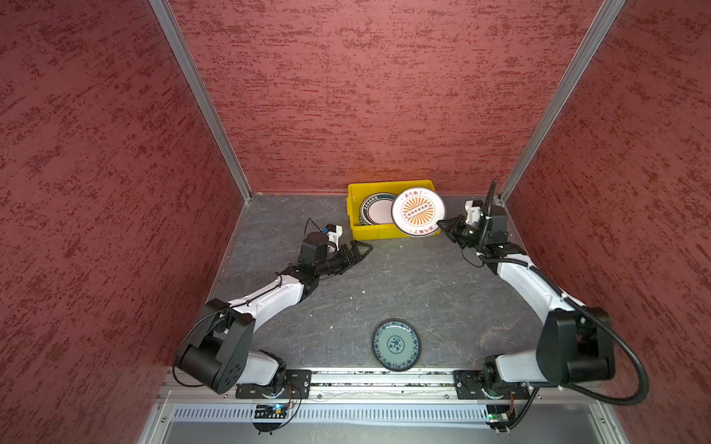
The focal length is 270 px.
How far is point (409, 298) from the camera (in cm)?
92.7
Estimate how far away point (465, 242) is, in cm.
76.4
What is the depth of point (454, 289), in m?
0.96
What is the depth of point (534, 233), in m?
1.08
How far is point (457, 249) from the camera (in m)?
1.07
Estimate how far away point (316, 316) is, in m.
0.88
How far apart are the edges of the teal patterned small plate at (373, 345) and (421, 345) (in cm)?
14.7
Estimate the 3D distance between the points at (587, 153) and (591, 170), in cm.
5.9
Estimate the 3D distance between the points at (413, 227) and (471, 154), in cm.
46.7
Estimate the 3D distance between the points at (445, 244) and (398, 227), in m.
0.29
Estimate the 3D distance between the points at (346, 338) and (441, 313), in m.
0.32
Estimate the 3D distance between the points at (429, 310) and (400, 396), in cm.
26.9
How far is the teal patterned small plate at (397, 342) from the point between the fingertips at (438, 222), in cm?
39.9
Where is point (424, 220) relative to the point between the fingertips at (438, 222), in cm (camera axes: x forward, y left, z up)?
2.0, 4.1, 0.7
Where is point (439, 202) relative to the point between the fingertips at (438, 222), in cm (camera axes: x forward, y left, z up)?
3.2, -1.1, 6.9
